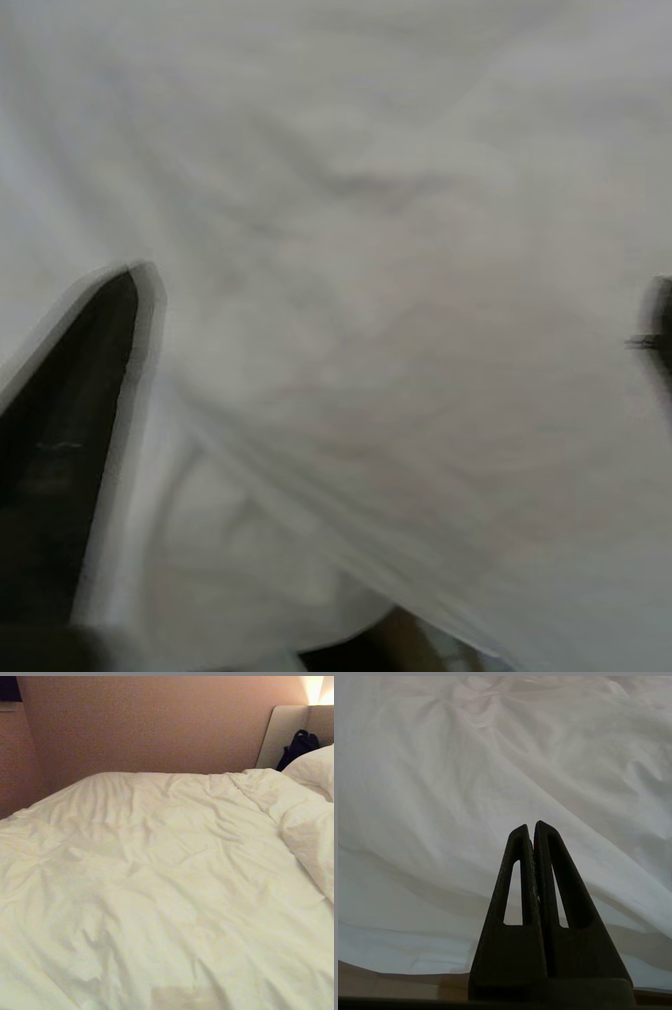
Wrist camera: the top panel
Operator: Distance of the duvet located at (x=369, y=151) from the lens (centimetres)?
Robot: The camera is 23.6 centimetres from the duvet located at (x=369, y=151).
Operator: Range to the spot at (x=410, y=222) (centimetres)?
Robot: 23.2 centimetres, roughly.
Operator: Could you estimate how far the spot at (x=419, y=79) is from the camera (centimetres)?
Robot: Its depth is about 22.9 centimetres.
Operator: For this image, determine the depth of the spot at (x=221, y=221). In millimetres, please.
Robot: Roughly 253 millimetres.
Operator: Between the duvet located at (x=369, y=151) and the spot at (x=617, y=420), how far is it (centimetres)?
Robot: That's roughly 12.0 centimetres.
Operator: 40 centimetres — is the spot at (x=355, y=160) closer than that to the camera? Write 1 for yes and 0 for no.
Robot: 1
